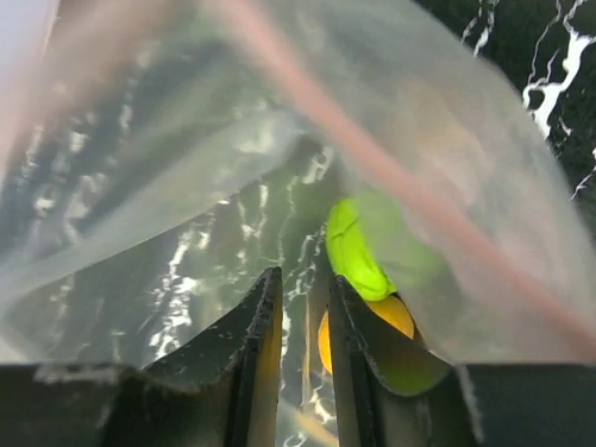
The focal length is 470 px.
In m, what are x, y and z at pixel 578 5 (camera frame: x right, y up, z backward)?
(0.160, 0.124, -0.259)

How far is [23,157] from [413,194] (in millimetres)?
377

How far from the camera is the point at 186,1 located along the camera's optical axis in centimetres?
36.1

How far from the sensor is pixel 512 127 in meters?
0.277

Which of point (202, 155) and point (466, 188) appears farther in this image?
point (202, 155)

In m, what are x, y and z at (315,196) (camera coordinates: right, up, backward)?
(0.013, 0.019, -0.336)

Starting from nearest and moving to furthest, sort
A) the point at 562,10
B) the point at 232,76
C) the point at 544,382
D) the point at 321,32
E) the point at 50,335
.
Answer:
the point at 544,382
the point at 562,10
the point at 321,32
the point at 232,76
the point at 50,335

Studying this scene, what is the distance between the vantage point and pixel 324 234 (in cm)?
33.7

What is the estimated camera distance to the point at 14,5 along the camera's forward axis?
433mm

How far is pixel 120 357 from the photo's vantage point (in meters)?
0.432

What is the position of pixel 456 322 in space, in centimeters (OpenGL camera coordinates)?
(10.1, -6.3, -29.4)

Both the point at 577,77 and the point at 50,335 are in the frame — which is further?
the point at 50,335

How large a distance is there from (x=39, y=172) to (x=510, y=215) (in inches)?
16.29

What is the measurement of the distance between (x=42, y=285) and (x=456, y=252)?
0.394 m

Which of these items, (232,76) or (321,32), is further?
(232,76)

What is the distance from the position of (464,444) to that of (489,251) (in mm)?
279

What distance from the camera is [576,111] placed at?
10.43 inches

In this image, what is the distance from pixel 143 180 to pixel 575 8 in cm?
33.2

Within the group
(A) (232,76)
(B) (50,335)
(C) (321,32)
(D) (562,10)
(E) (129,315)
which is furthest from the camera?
(B) (50,335)

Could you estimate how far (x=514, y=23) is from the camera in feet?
0.895

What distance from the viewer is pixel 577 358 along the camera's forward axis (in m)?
0.273

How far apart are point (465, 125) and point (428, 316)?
0.122 metres

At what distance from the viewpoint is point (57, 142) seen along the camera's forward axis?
17.02 inches
